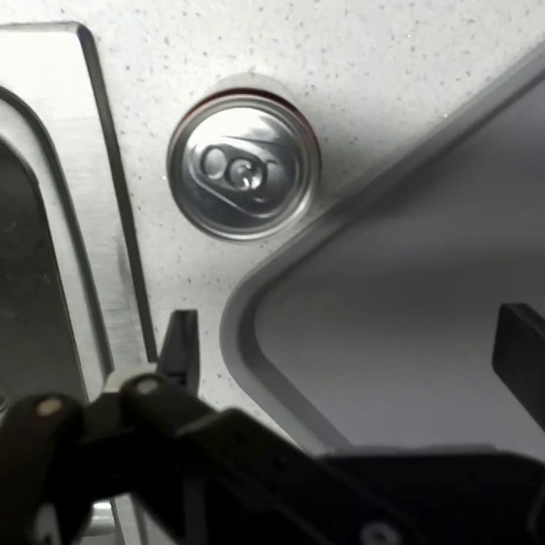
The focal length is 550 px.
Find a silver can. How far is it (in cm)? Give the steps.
Location: (243, 148)
Opposite edges: (181, 210), (303, 117)
Apparent size = √((303 − 181)² + (210 − 117)²) = 153 px
Actual size ≈ 5.5 cm
Distance = focal length × actual size / apparent size = 550 × 5.5 / 153 = 19.8 cm
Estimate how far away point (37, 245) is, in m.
0.459
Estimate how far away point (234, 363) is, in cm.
32.9
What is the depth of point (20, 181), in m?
0.436
